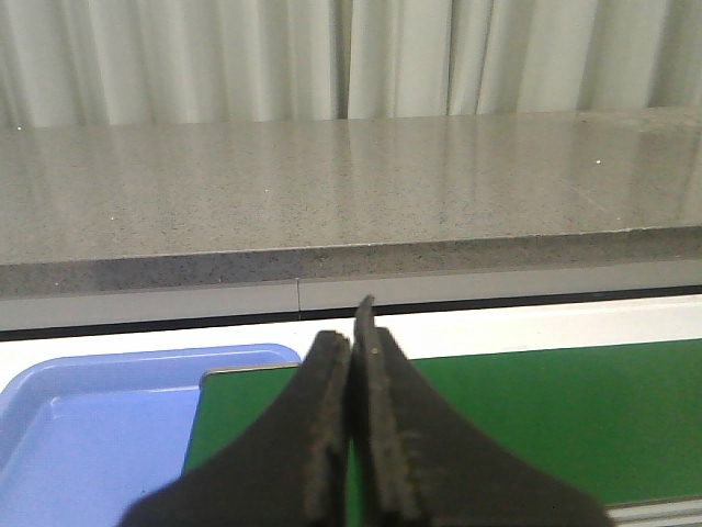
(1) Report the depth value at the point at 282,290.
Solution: 60.5 centimetres
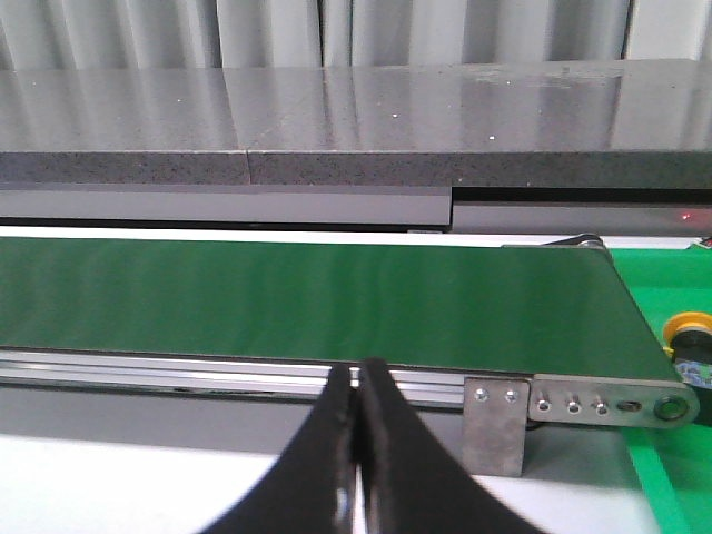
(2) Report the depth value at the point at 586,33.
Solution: 108.4 centimetres
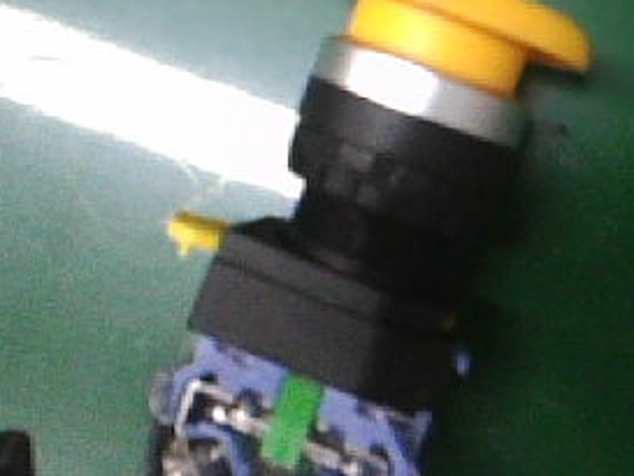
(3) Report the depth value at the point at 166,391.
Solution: 15.9 centimetres
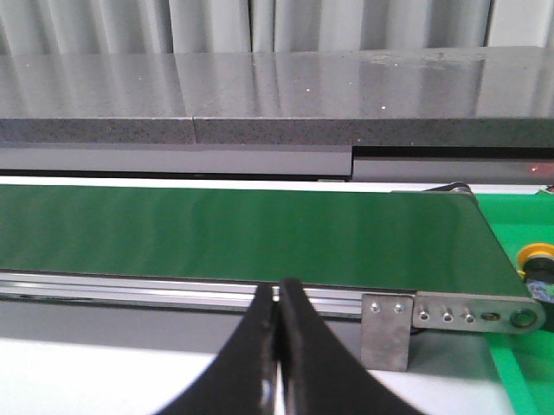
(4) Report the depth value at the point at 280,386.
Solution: 11.5 centimetres
